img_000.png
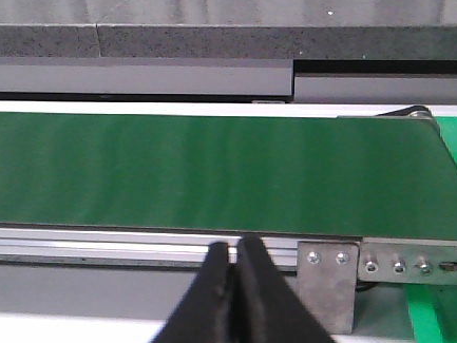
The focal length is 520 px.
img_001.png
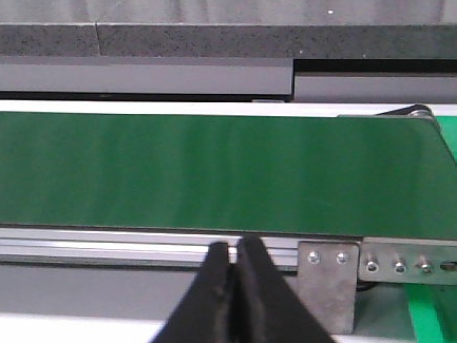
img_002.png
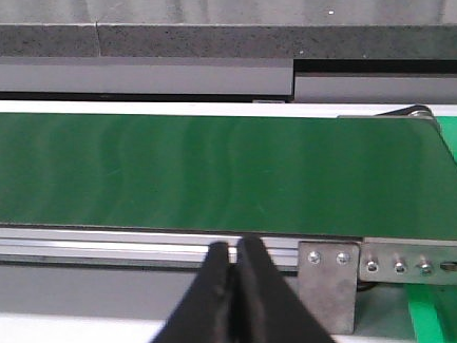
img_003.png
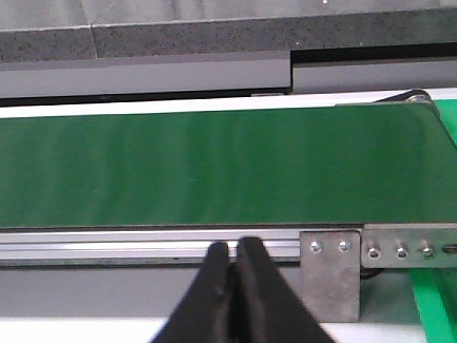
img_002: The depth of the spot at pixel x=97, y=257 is 31.1 centimeters.
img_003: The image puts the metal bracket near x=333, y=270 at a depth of 28.9 centimeters.
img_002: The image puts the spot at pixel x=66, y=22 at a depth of 56.6 centimeters.
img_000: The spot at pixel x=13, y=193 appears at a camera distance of 33.5 centimeters.
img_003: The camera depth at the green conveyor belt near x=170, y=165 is 35.1 centimeters.
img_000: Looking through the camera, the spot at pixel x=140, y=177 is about 34.4 centimeters away.
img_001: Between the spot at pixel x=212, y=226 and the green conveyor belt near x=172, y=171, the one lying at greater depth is the green conveyor belt near x=172, y=171.
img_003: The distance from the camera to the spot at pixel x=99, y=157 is 36.9 centimeters.
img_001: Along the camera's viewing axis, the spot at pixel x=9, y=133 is 40.2 centimeters out.
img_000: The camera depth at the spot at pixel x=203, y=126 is 40.0 centimeters.
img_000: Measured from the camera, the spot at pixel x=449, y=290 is 33.1 centimeters away.
